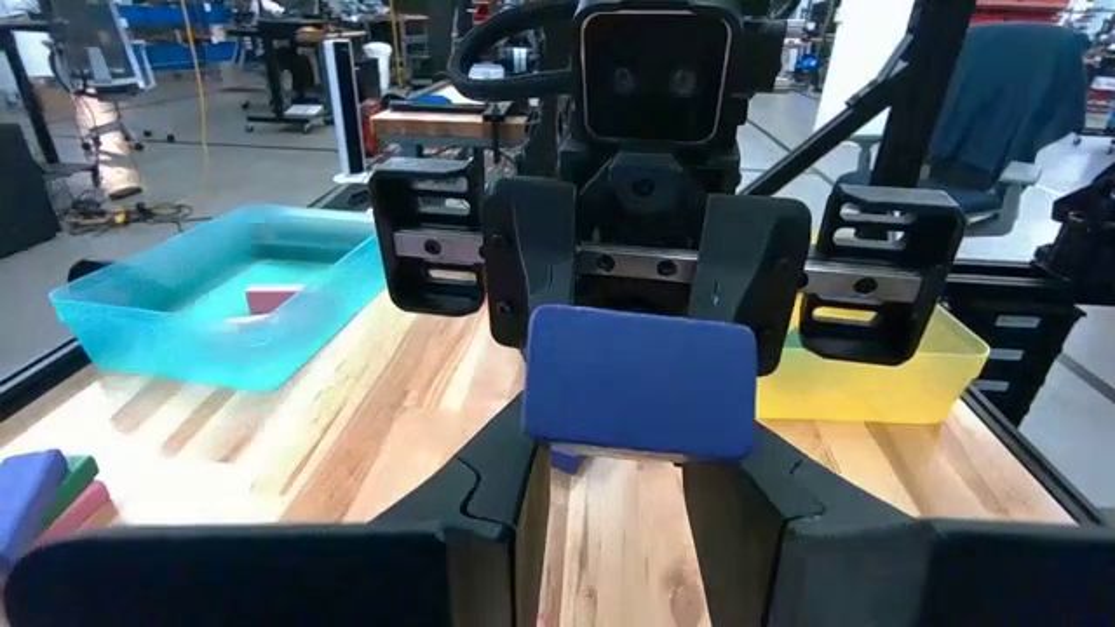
Suppose a hand passes sideways just in front of the lens, blocking the green block near (x=82, y=469) later than the blue block near (x=640, y=380). From which side, left or right, did it enter?

Right.

To centre the green block near (x=82, y=469) in a zoomed-in view, which direction should the image itself be dragged, right or left?

Right.

Suppose you skip the green block near (x=82, y=469) except when it is farther from the camera than the blue block near (x=640, y=380). Do you skip the green block near (x=82, y=469)?

No.

A rope from the camera is just long enough to reach the green block near (x=82, y=469). Would it reach the blue block near (x=640, y=380) too?

Yes.

